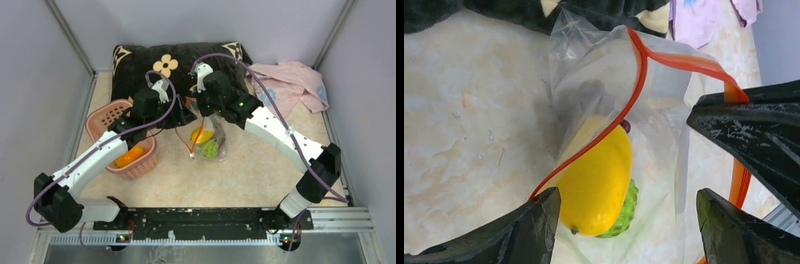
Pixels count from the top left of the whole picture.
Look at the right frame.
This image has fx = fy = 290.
What's the horizontal offset of the yellow fruit @ <597, 177> from the tool tip in this view?
Answer:
27 mm left
the depth at the yellow fruit @ <597, 177>?
Answer:
244 mm
